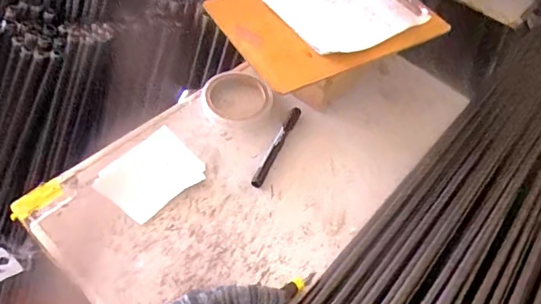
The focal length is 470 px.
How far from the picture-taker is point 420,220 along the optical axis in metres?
0.547

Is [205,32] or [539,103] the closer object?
[539,103]

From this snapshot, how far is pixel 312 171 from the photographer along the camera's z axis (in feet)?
2.003

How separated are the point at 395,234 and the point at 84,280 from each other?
345 millimetres

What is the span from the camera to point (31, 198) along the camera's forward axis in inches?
21.42

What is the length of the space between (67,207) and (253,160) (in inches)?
8.92

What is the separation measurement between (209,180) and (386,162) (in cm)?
24.4

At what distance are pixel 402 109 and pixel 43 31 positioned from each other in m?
0.605

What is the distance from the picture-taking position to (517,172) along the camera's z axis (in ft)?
1.950

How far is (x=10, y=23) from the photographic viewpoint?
30.11 inches

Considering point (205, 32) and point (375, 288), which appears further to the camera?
point (205, 32)

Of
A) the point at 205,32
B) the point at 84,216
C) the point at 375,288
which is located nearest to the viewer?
the point at 375,288

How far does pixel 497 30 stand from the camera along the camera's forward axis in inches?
35.96

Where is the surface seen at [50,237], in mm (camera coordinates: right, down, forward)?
(-245, 95, 526)

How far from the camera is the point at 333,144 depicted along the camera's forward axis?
63.7 centimetres

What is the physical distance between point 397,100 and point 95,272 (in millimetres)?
485

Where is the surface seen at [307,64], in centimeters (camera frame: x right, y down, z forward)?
(4.6, -10.9, 58.3)

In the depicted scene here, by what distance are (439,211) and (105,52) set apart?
2.050 ft

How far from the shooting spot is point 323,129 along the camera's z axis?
649 mm

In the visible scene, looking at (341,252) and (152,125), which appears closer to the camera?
(341,252)

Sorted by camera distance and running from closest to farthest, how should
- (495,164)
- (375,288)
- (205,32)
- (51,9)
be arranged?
(375,288) → (495,164) → (51,9) → (205,32)

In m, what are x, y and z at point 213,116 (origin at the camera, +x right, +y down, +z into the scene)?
(-0.078, -0.048, 0.640)

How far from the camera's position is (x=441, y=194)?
57.5 cm
